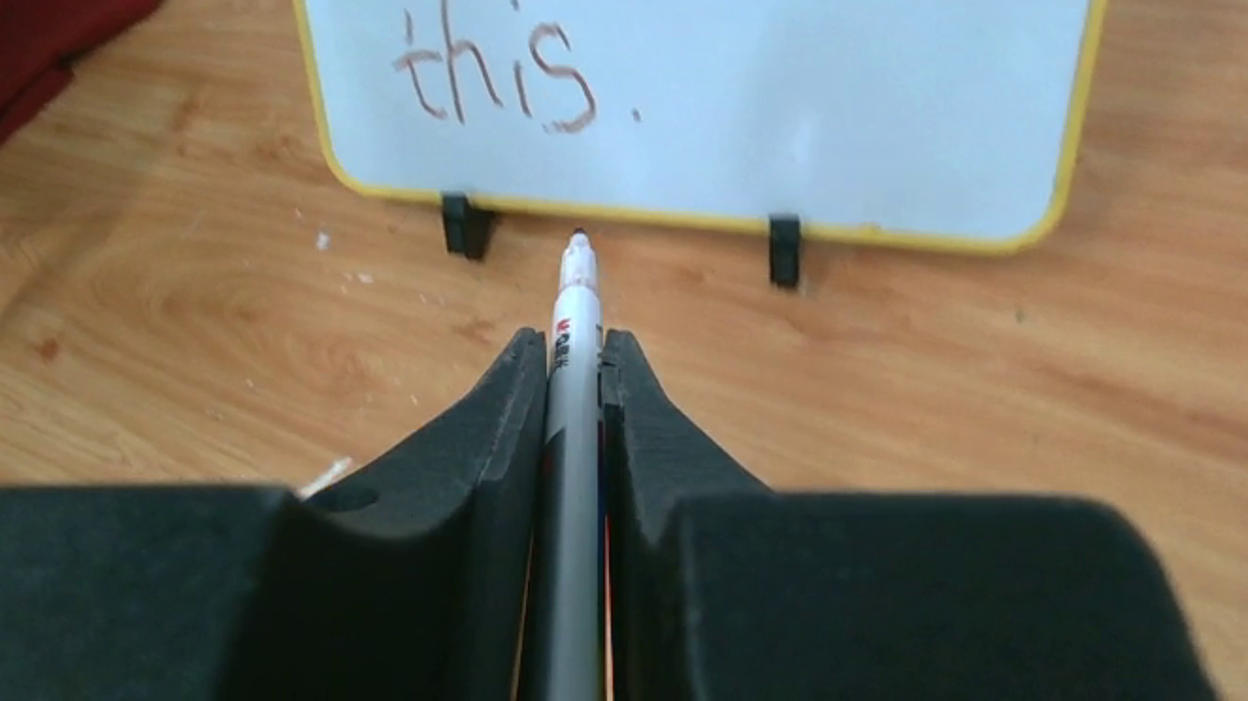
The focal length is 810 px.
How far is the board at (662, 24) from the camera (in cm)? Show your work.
Physical span ≈ 34.3 cm
Endpoints: (300, 24), (1100, 24)
Span in pixels = 1100 - 300 = 800 px
Depth = focal length × physical span / span in pixels = 810 × 34.3 / 800 = 34.7 cm
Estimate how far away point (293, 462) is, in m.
0.387
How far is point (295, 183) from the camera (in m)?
0.475
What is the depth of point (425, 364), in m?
0.396
